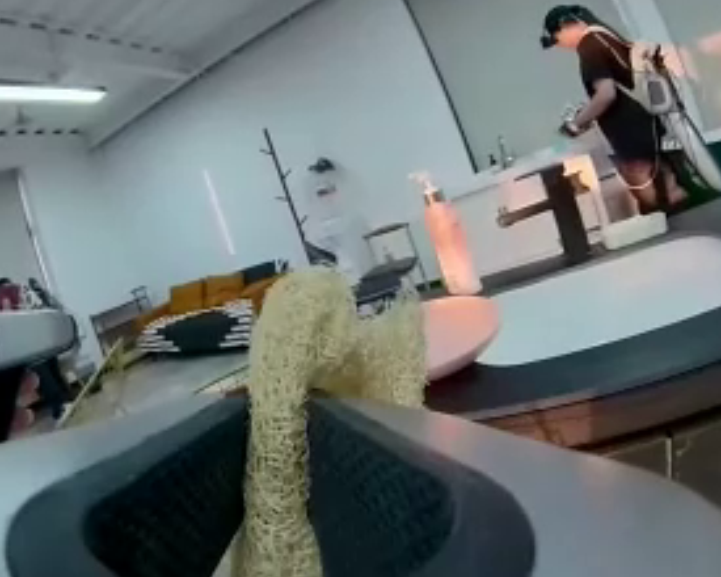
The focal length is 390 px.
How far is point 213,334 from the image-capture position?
3.416 m

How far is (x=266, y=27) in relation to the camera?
9.459ft

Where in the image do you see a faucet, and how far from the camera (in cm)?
(570, 213), 71.7 cm

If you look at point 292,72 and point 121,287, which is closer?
point 292,72

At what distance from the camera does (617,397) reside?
1.222ft

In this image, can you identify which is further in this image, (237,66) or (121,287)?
(121,287)

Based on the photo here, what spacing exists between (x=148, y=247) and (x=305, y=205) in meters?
2.127

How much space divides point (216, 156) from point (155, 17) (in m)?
1.481

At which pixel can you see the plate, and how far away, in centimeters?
(460, 334), 60.0 centimeters

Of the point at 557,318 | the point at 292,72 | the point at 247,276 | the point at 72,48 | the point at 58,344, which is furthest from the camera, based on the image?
the point at 247,276

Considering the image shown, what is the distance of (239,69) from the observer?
10.624 feet

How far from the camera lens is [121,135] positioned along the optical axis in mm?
3826

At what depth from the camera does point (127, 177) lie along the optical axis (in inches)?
156.19

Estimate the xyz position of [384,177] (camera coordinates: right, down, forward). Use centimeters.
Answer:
(21.2, -90.7, 320.0)

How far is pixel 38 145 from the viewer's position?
3364 mm

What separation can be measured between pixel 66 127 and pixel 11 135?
0.660m

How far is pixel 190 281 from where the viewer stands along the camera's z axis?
410.2cm

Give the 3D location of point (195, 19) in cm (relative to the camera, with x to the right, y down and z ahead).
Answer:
(-133.4, -223.3, 261.5)

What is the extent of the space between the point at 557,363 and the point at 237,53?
383.0 cm
